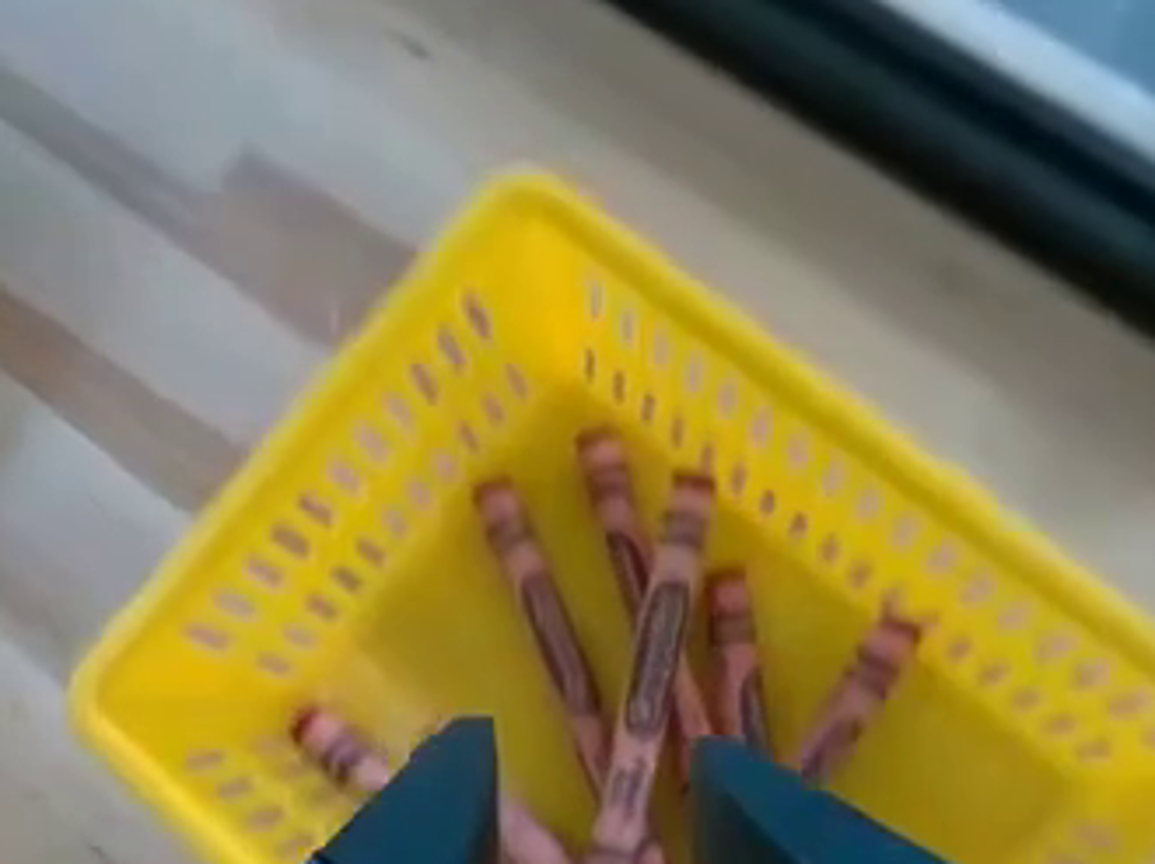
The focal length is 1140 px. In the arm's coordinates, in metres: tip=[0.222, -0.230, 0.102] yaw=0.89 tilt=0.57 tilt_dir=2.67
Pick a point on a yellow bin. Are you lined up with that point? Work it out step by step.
Yellow bin: at (323, 617)
Where the gripper would land: (646, 790)
Gap right in the image ≈ -0.060 m
Gap up in the image ≈ 0.033 m
Image right, in the arm's axes = (cos(yaw), sin(yaw)) = (cos(0.89), sin(0.89)) = (0.629, 0.777)
Image up, in the arm's axes = (-sin(yaw), cos(yaw)) = (-0.777, 0.629)
Move = gap right · image right + gap up · image up = -0.060 · (0.629, 0.777) + 0.033 · (-0.777, 0.629) = (-0.063, -0.026) m
Target = tip + move = (0.222, -0.230) + (-0.063, -0.026) = (0.159, -0.256) m
Distance to move = √((-0.063)² + (-0.026)²) = 0.068 m
Lined up (within 0.02 m)? 0.068 ≥ 0.02, so no
